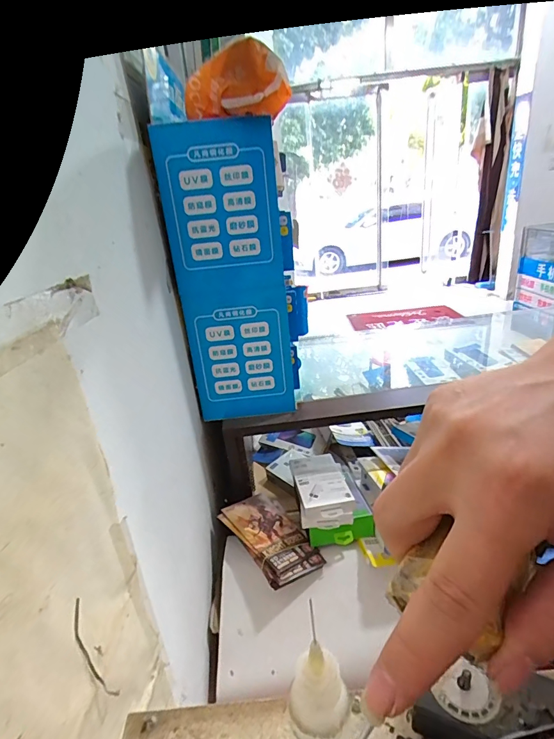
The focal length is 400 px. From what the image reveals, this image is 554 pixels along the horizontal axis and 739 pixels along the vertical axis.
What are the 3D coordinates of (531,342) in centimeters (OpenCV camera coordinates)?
(87.7, -9.2, 138.8)

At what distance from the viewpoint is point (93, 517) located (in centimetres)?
38.4

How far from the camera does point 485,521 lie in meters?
0.134

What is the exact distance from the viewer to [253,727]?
0.867 feet

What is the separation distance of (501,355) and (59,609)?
1375mm

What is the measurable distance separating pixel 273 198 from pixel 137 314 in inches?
13.09

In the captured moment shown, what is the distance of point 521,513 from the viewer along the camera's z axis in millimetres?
129

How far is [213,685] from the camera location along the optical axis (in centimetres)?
70.5

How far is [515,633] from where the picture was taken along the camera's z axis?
0.449ft

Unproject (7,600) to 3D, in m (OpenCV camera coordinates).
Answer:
(-0.175, 0.150, 0.261)

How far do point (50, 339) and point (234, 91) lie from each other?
527 millimetres

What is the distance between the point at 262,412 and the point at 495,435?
79.7 centimetres

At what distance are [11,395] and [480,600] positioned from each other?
30.8cm

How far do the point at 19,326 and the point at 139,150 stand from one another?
0.499 meters

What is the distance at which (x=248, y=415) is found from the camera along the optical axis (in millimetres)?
928

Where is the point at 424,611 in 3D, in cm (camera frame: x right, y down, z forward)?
(5.0, 8.2, 13.7)

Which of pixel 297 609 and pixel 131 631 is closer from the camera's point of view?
pixel 131 631

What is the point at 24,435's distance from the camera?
29.9 cm

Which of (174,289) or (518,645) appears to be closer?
(518,645)

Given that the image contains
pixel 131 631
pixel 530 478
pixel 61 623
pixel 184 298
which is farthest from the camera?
pixel 184 298

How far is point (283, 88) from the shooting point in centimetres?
60.6

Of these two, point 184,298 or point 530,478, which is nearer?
point 530,478

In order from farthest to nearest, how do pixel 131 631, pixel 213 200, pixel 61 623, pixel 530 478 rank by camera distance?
pixel 213 200, pixel 131 631, pixel 61 623, pixel 530 478
